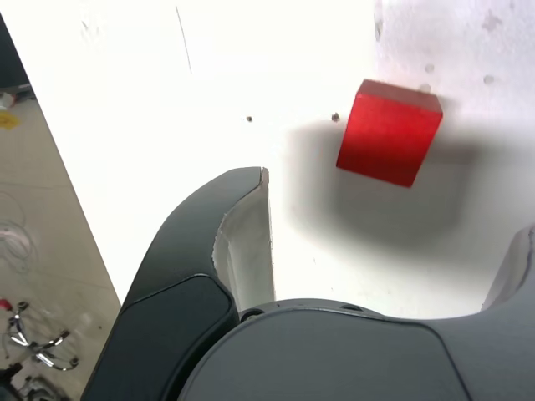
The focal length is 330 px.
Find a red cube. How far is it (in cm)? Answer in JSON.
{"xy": [389, 132], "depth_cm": 15.8}
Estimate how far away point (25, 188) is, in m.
1.619
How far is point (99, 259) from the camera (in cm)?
167.0
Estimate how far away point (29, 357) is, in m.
2.417
